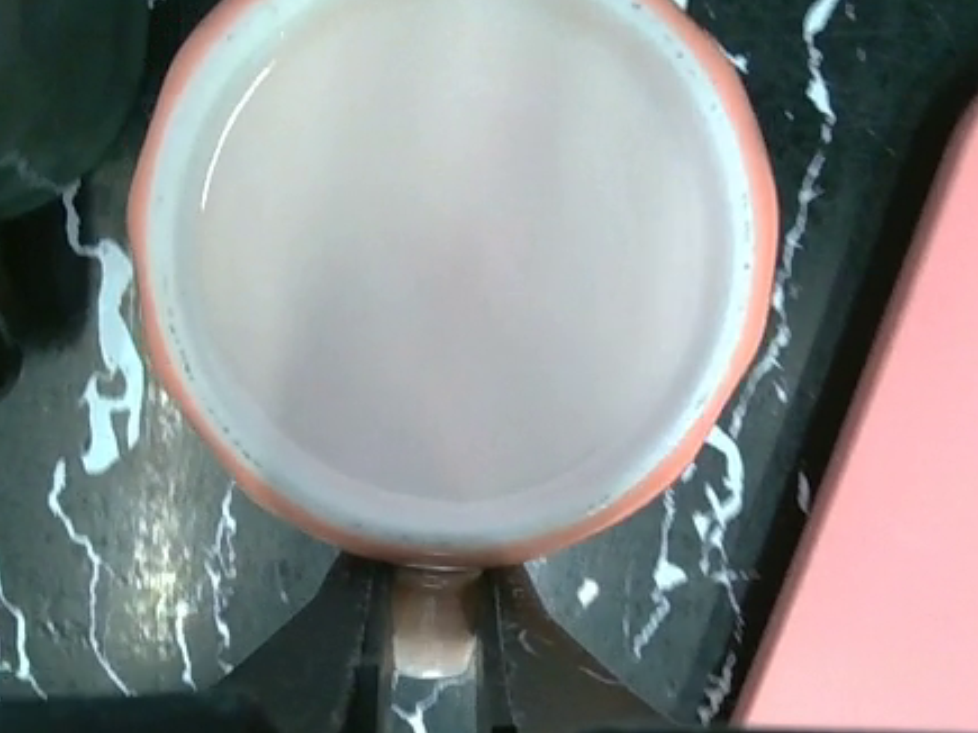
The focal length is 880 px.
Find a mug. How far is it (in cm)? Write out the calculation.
Location: (455, 205)
Opposite edges: (225, 1), (678, 473)
Size in the image = √((678 - 225)² + (473 - 1)²) = 654 px
True size ≈ 7.7 cm
Depth = focal length × true size / size in the image = 880 × 7.7 / 654 = 10.4 cm
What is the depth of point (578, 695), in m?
0.081
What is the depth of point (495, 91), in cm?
9.9
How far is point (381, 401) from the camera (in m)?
0.105
